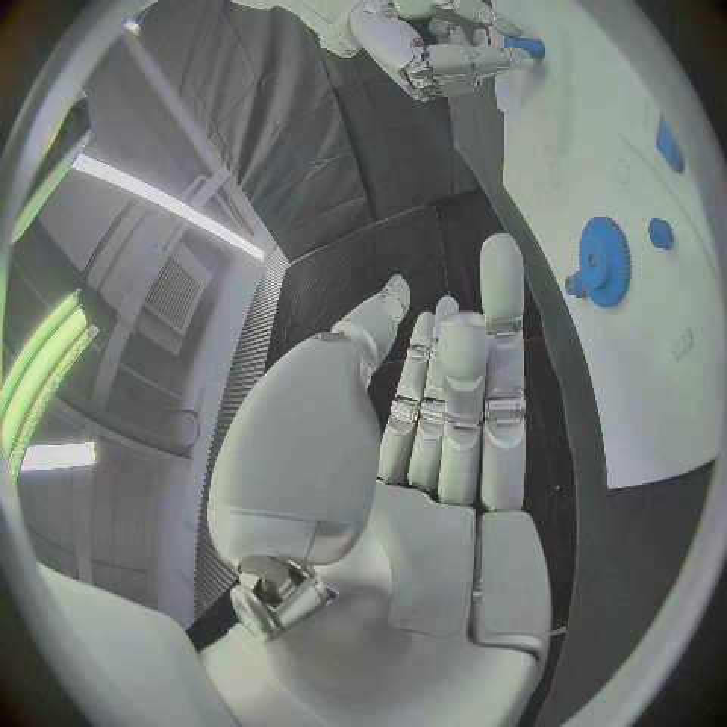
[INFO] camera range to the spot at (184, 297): 1.47 m
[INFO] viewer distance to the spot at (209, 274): 1.80 m
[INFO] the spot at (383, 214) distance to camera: 1.16 m
